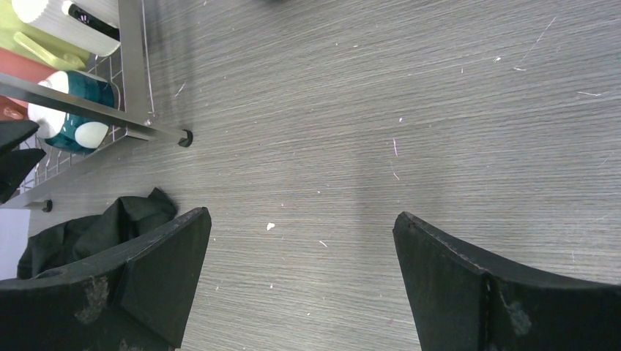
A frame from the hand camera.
Direction to move the gripper sideways, toward the black cloth at (78, 238): left.
With respect to the fingertips, the ribbed white mug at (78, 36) shows up on the left side of the frame.
Vertical direction in the photo, the black cloth at (78, 238) to the ribbed white mug: up.
